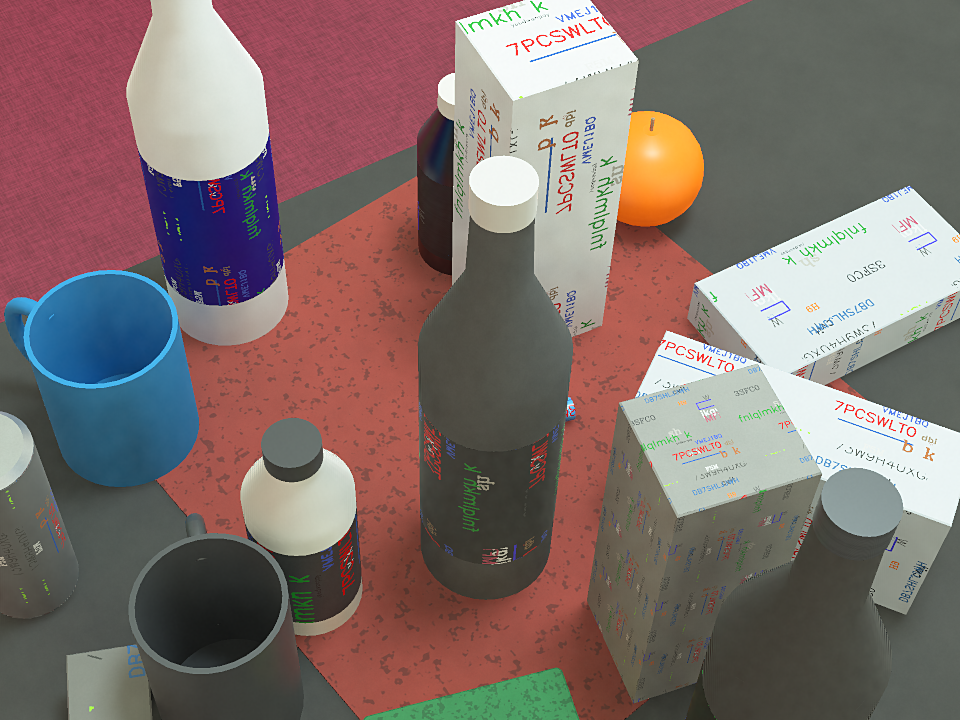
<question>The mug located at (105, 348) and the surface at (648, 38): which of them is farther from the lens?
1) the mug located at (105, 348)
2) the surface at (648, 38)</question>
<answer>2</answer>
<question>camera distance: the surface at (280, 1) less than the surface at (544, 570)?
1) No
2) Yes</question>
<answer>1</answer>
<question>Out of the surface at (657, 527) and the box located at (552, 120), which one is the farther away?
1) the surface at (657, 527)
2) the box located at (552, 120)</question>
<answer>2</answer>
